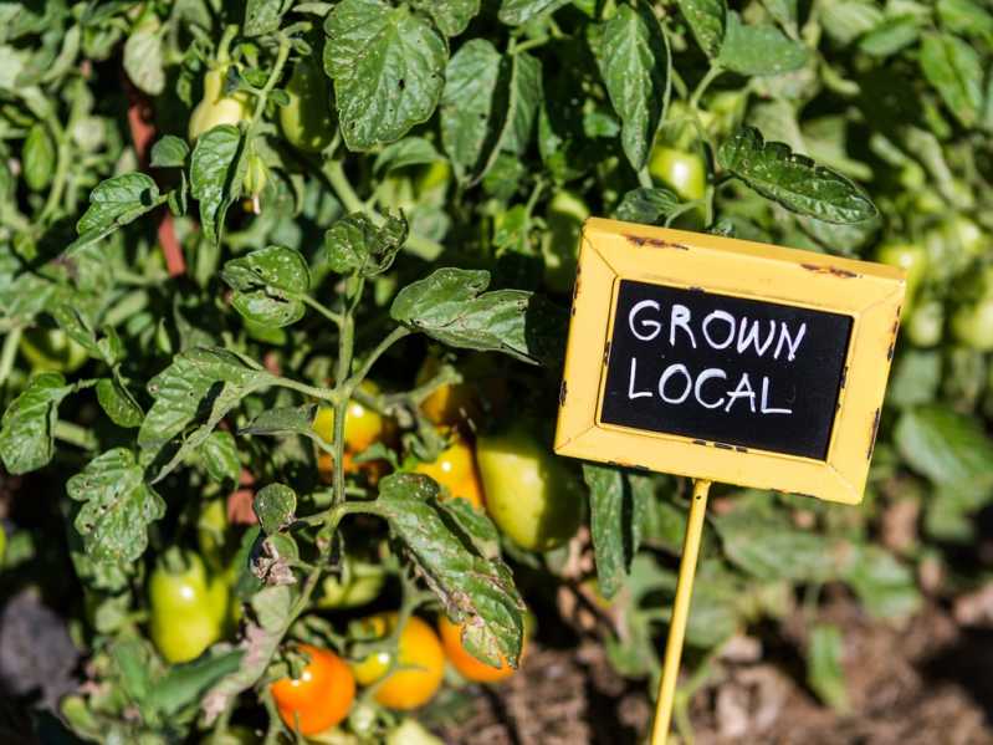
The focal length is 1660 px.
Operator: How far off is the black chalkboard from whoever took this picture? Answer in cm. Return JSON.
Robot: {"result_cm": 65.5}
Operator: Tell me which of the sign at <727, 358> and the ripening tomato at <528, 490> sits nearer to the lens. Return JSON.
Robot: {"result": "sign"}
Operator: Distance of the green leaf at <454, 569> from the lens? Answer in cm. Return JSON.
Robot: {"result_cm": 68.1}
Operator: Need to know the nearer one: the yellow wooden frame or the orange tomato at <409, 664>. Return JSON.
Robot: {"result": "yellow wooden frame"}
